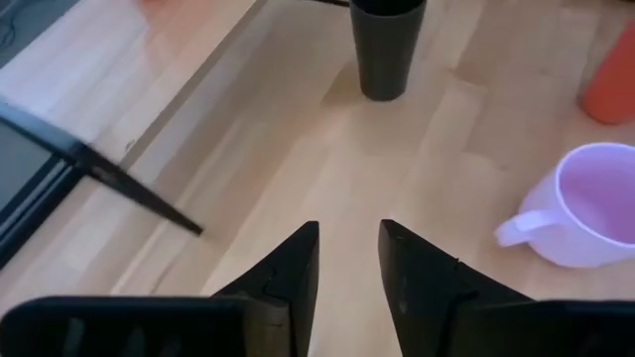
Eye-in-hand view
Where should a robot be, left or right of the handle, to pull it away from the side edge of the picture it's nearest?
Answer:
left
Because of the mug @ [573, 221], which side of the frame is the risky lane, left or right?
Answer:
right
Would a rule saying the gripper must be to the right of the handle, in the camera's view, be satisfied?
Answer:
no
